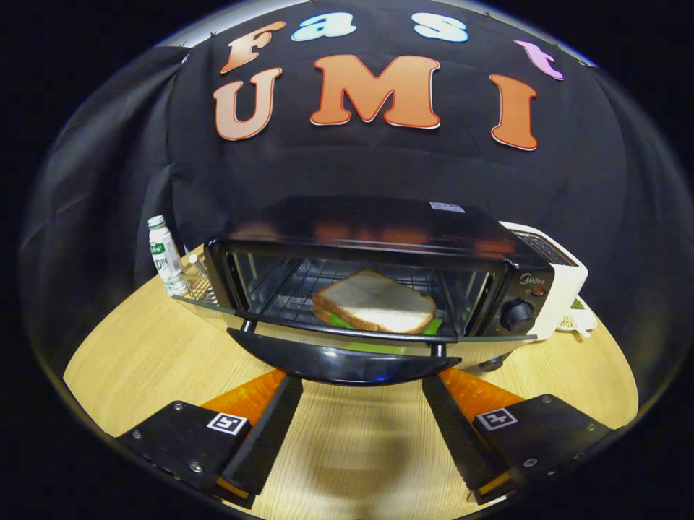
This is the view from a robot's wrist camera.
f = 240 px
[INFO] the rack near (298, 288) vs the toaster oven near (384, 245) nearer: toaster oven
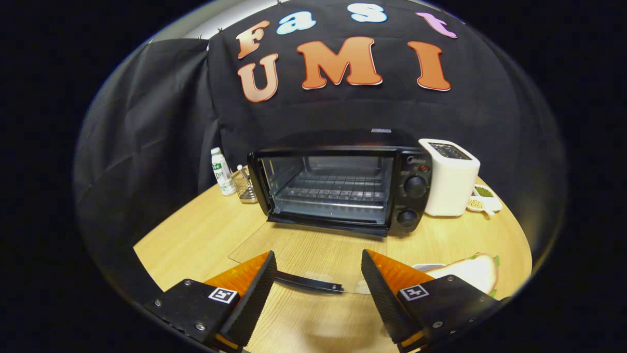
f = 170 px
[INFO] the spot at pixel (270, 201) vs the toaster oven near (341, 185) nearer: spot at pixel (270, 201)
